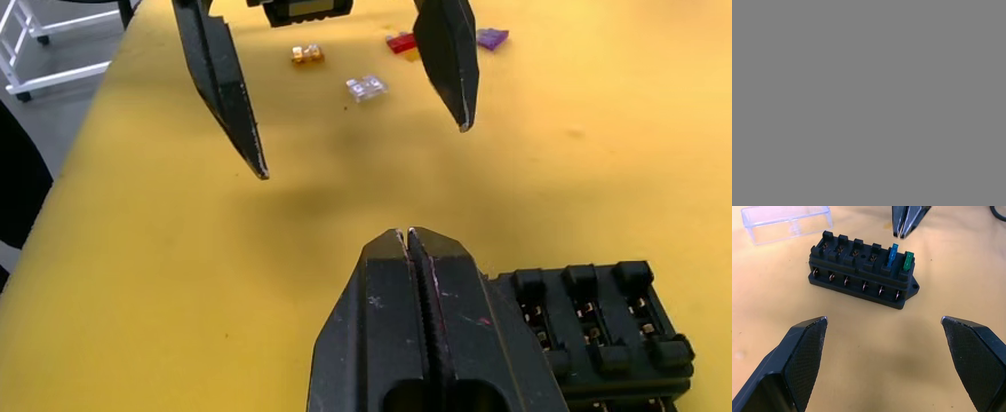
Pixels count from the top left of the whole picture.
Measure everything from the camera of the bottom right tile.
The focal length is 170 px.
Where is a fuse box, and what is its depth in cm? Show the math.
Location: (863, 276)
Edges: (811, 251), (917, 282)
Size in pixels = √((917 - 811)² + (282 - 251)²) = 110 px
Actual size ≈ 10.2 cm
Distance from the camera = focal length · actual size / size in pixels = 170 · 10.2 / 110 = 15.8 cm
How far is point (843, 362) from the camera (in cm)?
12.2
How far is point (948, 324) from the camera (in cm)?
9.5
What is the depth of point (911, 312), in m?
0.15
